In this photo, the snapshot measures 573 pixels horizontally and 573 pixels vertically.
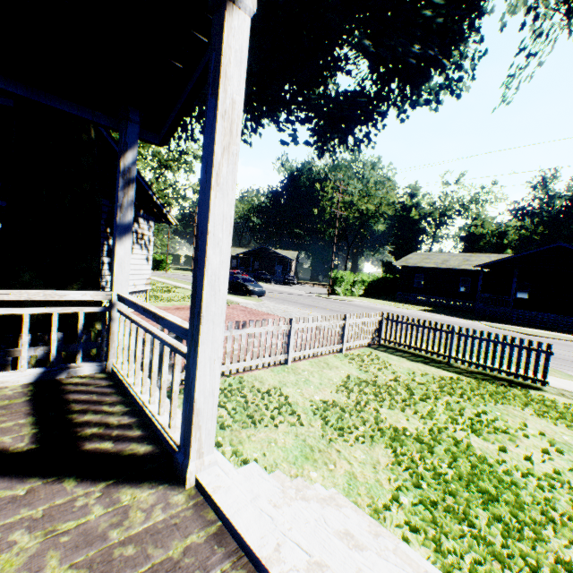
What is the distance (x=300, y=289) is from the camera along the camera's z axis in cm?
3869

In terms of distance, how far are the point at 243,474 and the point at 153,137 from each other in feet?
15.4

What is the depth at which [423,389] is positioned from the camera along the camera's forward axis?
698cm

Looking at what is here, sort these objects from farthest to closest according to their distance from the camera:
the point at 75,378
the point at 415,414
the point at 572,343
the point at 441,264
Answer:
the point at 441,264 → the point at 572,343 → the point at 415,414 → the point at 75,378

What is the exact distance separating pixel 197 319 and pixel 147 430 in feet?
4.72

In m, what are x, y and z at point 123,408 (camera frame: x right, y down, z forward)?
(-1.71, 1.28, 3.00)

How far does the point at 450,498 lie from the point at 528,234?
71873mm

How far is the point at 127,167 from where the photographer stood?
376cm

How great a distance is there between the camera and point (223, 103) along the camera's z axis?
6.31ft

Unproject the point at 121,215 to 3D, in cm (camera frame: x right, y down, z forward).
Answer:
(-218, -94, 378)

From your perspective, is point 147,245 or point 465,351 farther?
point 147,245

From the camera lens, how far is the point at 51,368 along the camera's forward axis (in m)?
3.51

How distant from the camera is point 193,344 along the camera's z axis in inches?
81.2

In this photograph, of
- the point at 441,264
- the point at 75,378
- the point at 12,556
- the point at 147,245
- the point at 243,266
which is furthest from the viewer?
the point at 243,266

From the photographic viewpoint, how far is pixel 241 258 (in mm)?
62094

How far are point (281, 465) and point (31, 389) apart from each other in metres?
3.12

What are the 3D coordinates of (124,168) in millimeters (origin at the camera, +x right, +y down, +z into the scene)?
(-2112, -1539, 3744)

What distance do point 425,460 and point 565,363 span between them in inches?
441

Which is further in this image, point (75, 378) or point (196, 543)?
point (75, 378)

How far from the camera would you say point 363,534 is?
7.46 ft

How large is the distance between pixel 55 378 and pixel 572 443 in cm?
829

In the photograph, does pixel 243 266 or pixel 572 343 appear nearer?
pixel 572 343

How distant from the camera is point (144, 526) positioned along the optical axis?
5.64 feet
